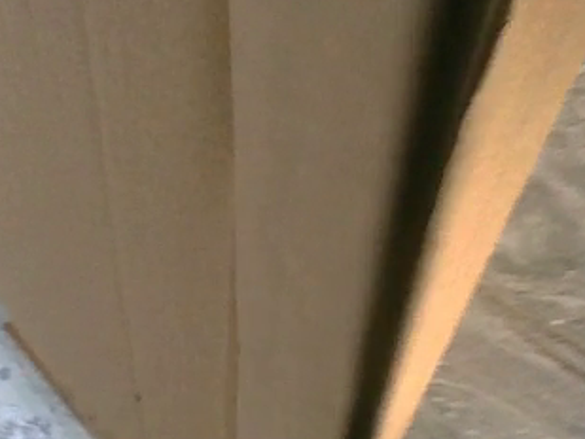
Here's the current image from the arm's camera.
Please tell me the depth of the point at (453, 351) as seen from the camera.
18.6 cm.
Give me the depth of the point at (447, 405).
19.9 cm.
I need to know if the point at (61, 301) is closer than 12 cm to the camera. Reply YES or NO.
NO.
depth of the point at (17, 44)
18.6 cm.
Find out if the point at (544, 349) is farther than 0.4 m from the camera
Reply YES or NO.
NO.
